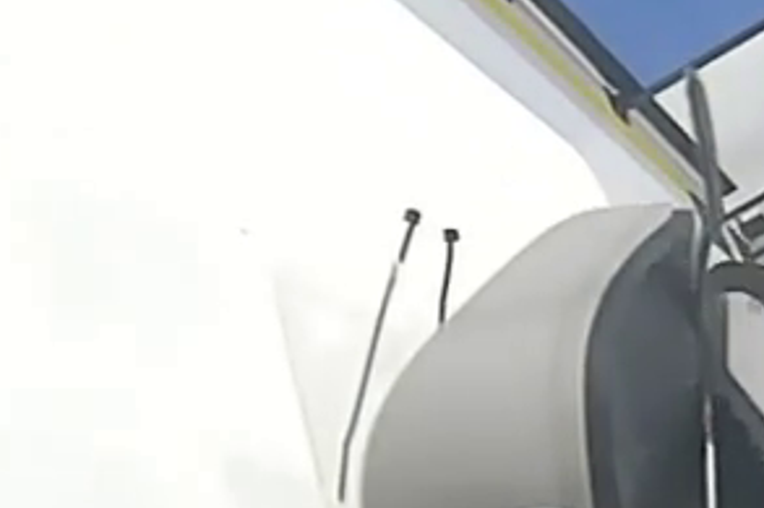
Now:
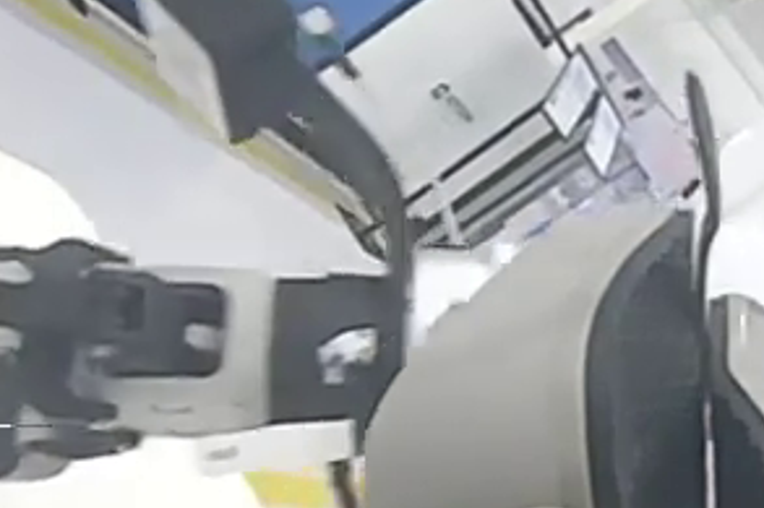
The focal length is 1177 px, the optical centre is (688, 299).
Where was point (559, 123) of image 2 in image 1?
out of view
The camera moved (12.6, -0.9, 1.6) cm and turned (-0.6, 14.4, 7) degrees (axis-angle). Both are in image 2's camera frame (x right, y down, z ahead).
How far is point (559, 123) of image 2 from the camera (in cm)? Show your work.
Same point in image 1: out of view, so can't triangulate
Depth by eye: about 388.4 cm
